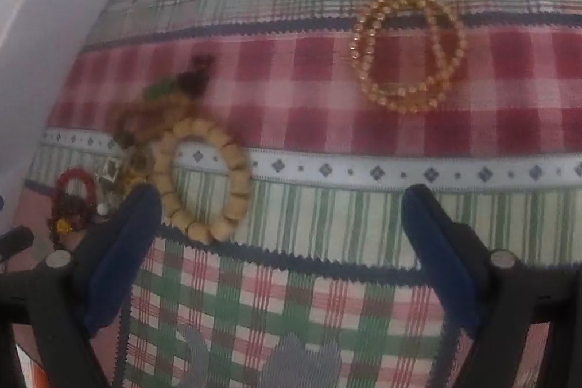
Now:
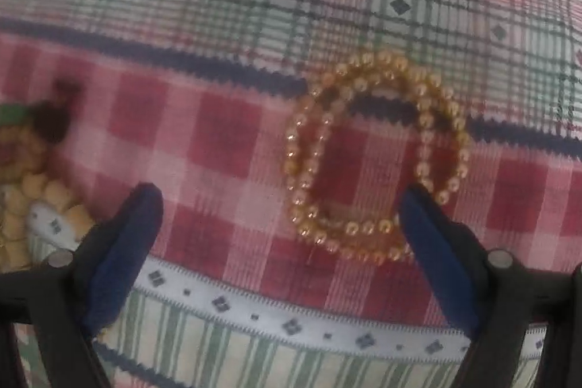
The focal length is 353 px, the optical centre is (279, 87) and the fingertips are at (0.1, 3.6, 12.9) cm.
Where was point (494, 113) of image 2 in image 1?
[477, 8]
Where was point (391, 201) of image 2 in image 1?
[423, 73]
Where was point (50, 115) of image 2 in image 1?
[192, 79]
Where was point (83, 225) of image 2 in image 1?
[222, 141]
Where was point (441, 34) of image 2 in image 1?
out of view
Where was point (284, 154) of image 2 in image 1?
[351, 58]
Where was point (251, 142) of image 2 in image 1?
[330, 58]
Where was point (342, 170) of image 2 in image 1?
[388, 59]
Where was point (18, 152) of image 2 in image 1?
[165, 114]
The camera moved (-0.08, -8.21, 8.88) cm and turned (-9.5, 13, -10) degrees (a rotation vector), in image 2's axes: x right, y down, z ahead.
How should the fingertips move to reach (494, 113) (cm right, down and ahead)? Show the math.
Match in image 1: (477, 8)
Lens distortion: too large to triangulate
Estimated depth ~ 13.8 cm
Right of the camera ~ 9.7 cm
Down from the camera ~ 1.2 cm
From the fingertips = (right, down, depth) - fingertips = (9.7, 1.2, 13.8) - (0.1, 3.6, 12.9) = (9.6, -2.4, 0.9) cm
Would the fingertips close on that exact spot? no
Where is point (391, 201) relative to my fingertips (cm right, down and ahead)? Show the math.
Match in image 1: (423, 73)
Lens distortion: large, but it has little effect on this depth
Corrected for the turn = (423, 73) rotated by (9.5, -13, 10) degrees = (343, 34)
Disparity in y = 34 - 201 = -167 px
Pixels from centre = 34 - 87 = -53 px
Depth = (focal length * move down - pixels from centre * move ahead) / disparity = (353 * (-8.21) - (-53) * 8.88) / (-167) = (-2898.13 - (-470.64)) / (-167) = -2427.49 / (-167) = 14.5 cm
Right of the camera ~ 5.0 cm
Down from the camera ~ 5.1 cm
From the fingertips = (right, down, depth) - fingertips = (5.0, 5.1, 14.5) - (0.1, 3.6, 12.9) = (4.9, 1.5, 1.6) cm
Would the fingertips close on that exact spot? maybe
